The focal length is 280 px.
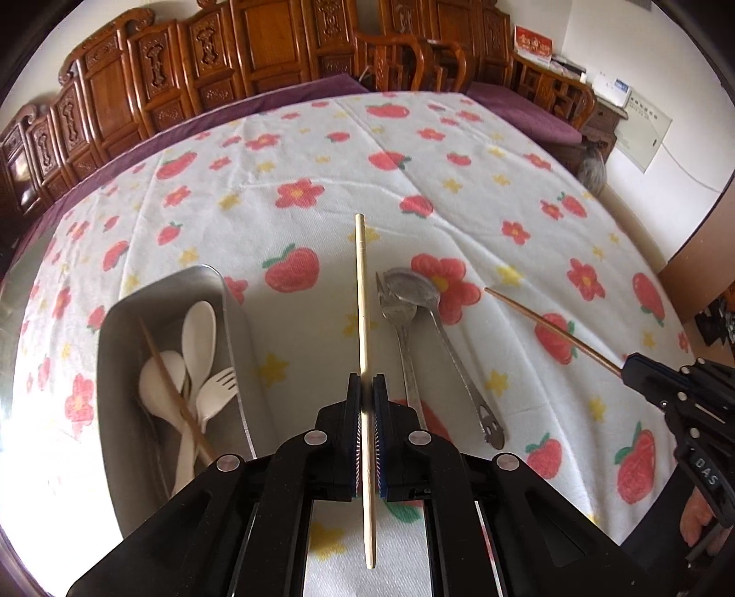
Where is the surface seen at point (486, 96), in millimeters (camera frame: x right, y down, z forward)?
(441, -801, 747)

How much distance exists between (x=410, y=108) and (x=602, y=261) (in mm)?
420

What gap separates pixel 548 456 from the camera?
6.31 inches

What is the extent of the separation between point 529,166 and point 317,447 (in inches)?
18.24

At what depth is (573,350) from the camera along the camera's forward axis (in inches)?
7.93

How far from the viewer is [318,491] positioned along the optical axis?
2.60 inches

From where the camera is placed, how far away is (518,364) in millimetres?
197

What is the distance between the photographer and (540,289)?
232mm

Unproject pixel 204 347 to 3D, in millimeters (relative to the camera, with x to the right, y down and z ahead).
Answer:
(-122, 27, 186)

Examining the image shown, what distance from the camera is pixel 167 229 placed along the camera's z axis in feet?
0.880

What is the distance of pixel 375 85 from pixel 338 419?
1.057 m

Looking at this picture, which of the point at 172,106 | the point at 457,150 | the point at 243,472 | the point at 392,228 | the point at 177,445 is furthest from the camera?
the point at 172,106

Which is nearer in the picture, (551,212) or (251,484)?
(251,484)

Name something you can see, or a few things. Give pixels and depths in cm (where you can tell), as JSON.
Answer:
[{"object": "metal bin", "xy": [110, 368]}, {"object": "metal fork", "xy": [400, 322], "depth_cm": 19.7}, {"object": "metal spoon", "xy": [441, 331], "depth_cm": 20.4}, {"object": "pale chopstick", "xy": [362, 294]}, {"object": "white plastic fork", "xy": [215, 391], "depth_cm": 16.4}]

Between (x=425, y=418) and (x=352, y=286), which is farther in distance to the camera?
(x=352, y=286)

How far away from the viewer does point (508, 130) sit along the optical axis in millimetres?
411

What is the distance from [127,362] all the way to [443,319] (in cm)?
26.6

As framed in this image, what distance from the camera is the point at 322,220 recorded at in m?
0.265
